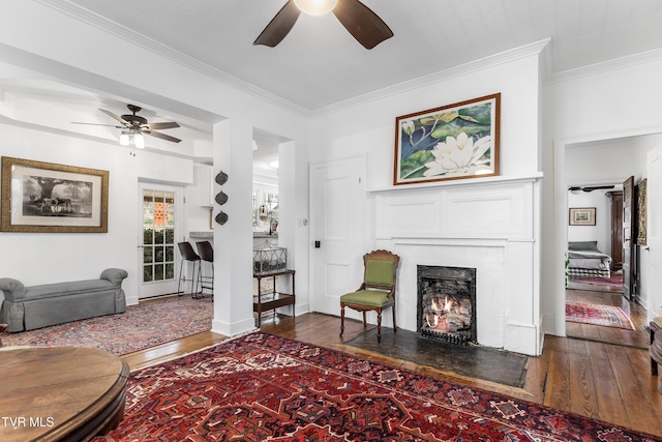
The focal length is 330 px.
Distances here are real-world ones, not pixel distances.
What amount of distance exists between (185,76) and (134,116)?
133 centimetres

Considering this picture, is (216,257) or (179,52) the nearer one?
(179,52)

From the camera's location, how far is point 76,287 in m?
4.48

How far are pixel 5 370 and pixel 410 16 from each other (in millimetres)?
3214

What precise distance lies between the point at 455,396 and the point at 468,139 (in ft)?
8.17

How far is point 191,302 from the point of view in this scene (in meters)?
5.59

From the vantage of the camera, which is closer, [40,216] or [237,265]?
[237,265]

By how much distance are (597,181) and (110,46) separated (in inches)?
265

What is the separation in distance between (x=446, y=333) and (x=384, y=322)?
80 cm

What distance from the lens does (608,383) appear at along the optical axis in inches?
101

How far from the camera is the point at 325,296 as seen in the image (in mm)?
4773

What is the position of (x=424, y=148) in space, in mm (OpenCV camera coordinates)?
(1077, -833, 3838)

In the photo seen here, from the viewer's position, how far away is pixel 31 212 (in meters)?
4.53

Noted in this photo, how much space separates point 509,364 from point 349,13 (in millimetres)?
3077

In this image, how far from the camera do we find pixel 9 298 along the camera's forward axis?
13.3ft

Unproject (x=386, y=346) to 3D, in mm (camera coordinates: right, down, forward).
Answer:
(567, 1282, 3416)

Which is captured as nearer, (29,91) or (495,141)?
(495,141)

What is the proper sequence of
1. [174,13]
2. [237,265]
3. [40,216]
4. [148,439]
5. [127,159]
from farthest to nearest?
[127,159] > [40,216] > [237,265] > [174,13] > [148,439]

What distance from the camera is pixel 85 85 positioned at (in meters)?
2.93

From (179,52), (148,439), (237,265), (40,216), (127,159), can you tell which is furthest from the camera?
(127,159)

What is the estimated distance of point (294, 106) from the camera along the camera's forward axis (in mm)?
4648

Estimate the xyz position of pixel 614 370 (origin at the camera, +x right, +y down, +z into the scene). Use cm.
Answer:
(240, 126, 282)

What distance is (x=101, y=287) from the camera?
470 centimetres
